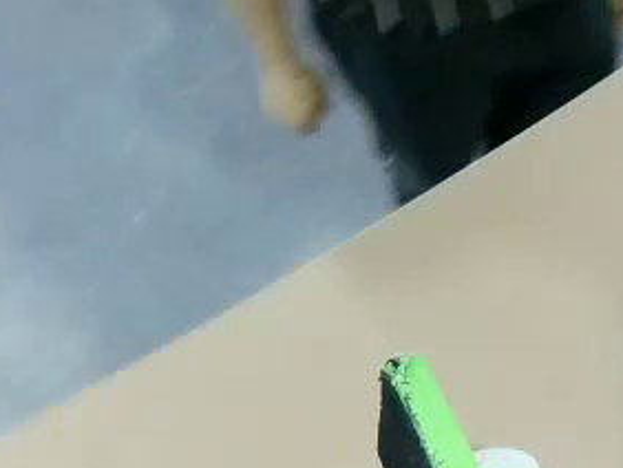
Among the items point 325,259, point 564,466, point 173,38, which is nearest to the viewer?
point 564,466

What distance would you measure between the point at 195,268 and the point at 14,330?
17.25 inches

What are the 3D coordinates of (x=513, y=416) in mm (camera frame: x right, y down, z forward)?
(141, 126, 535)

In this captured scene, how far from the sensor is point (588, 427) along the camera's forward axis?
522 mm

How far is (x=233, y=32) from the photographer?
1.966 meters

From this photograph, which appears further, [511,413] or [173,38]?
[173,38]

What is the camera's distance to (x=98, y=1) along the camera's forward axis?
2132 mm

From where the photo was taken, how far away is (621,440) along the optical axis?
512 mm

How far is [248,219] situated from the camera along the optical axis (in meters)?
1.695

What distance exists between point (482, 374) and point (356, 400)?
0.091 meters

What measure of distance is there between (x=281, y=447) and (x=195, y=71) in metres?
1.500

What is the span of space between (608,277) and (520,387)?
10.5 cm

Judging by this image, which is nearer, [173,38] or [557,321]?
[557,321]

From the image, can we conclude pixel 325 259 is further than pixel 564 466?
Yes

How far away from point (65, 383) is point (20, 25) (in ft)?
3.673

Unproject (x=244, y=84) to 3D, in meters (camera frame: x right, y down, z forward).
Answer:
(-0.157, -0.354, 1.880)

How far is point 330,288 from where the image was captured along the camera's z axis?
23.79 inches

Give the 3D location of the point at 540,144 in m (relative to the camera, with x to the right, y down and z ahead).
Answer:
(0.183, -0.068, 0.620)

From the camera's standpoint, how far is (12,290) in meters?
1.741

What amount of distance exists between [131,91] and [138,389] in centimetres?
146.7

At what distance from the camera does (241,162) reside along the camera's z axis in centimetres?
177.0

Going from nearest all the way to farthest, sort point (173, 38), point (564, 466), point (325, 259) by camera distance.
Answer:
point (564, 466), point (325, 259), point (173, 38)

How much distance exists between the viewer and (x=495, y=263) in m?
0.586
